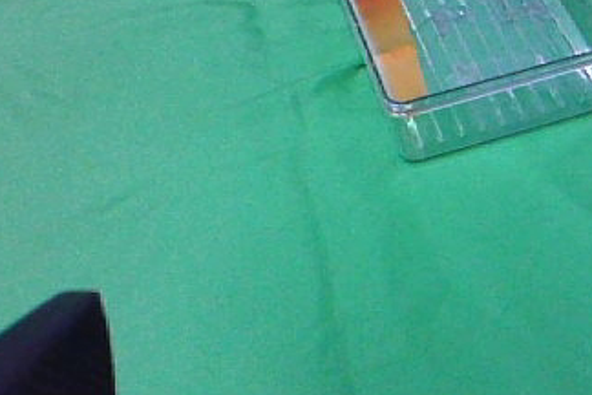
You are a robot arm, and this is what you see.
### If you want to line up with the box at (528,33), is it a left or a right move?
right

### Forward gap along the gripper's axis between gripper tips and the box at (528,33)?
15.0 in

